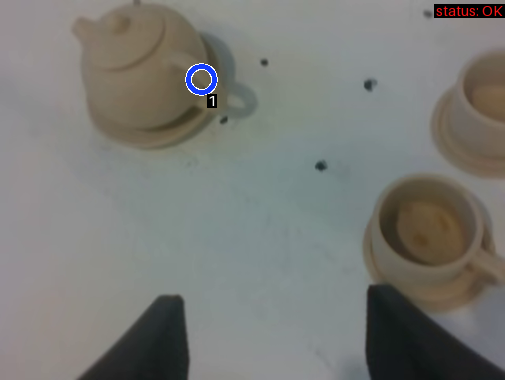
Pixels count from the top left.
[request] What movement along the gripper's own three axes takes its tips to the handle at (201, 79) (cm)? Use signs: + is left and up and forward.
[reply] (+3.6, +2.4, +21.1)
